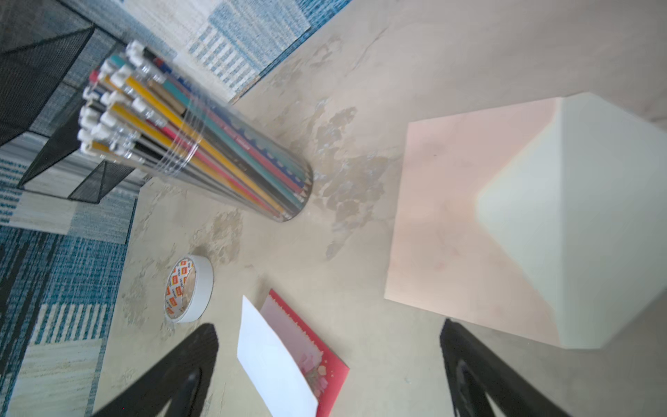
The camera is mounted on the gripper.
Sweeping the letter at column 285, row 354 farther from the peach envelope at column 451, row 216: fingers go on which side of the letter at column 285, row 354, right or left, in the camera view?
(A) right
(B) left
(A) right

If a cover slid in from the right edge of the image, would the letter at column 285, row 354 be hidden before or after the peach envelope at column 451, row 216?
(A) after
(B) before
(A) after

